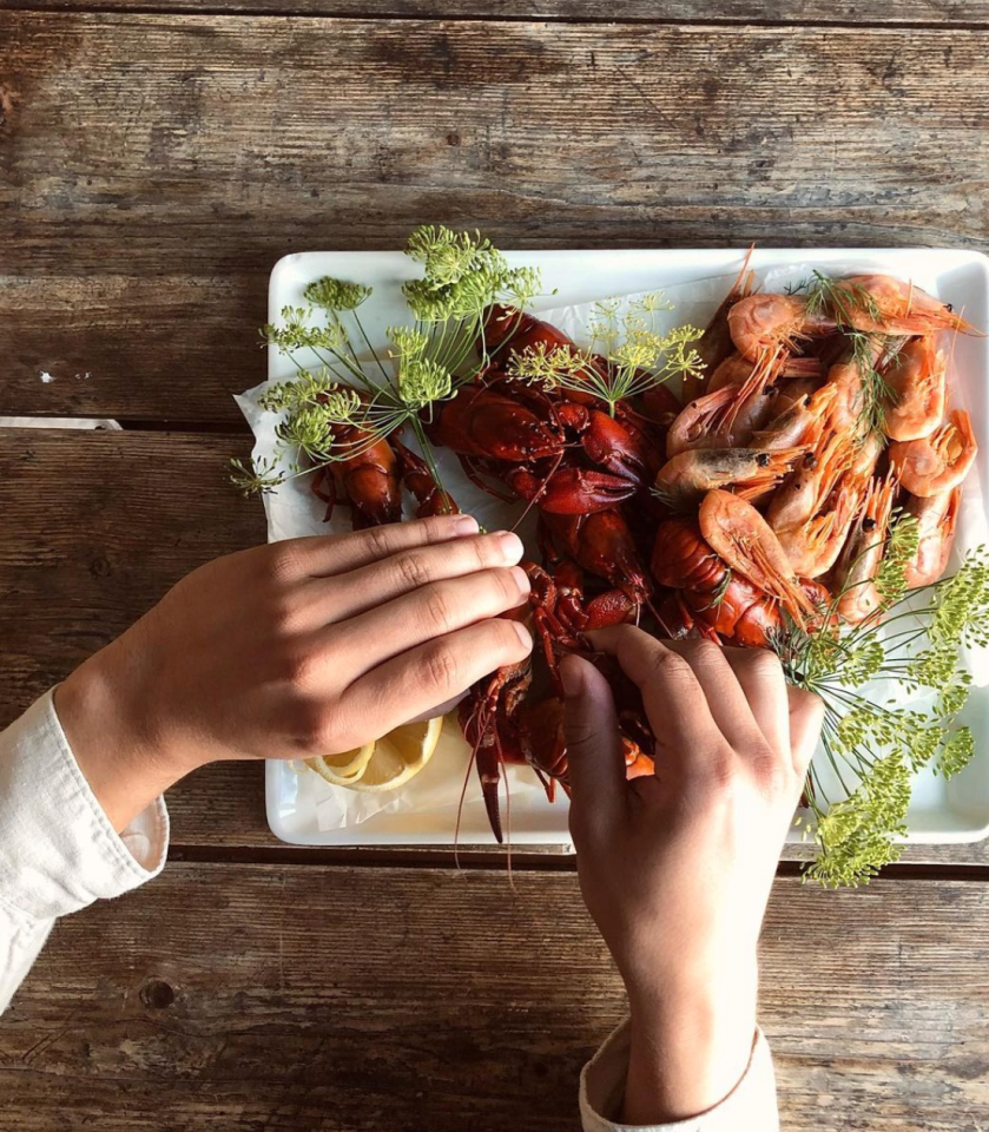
Question: So how far away from us is the spot at (618,117) in this picture in millimeters?
Answer: About 671 millimeters.

Question: How far does the spot at (166,216) sit from the pile of shrimp at pixel (810,455) in millimeters?
Answer: About 309 millimeters.

Question: How far does the pile of shrimp lie from the point of view of this shot in millimeters?
Answer: About 634 millimeters.

Question: What's the depth to the lemon wedge at pixel (382,758) in millimeters?
Answer: About 629 millimeters.

Question: I wonder if the spot at (166,216) is further away from the camera than the spot at (282,616). (yes/no)
Answer: Yes.

Question: Give me the depth of the spot at (606,21). Use millimeters.
Answer: About 673 millimeters.

